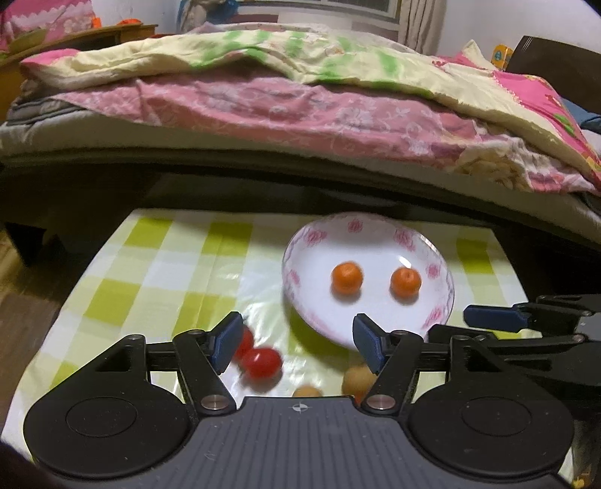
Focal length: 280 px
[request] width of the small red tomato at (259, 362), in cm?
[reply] 3.3 centimetres
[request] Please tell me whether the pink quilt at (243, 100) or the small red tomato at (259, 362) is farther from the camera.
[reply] the pink quilt
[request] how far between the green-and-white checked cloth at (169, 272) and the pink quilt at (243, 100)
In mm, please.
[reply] 211 millimetres
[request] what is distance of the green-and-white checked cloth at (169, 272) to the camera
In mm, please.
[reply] 290 millimetres
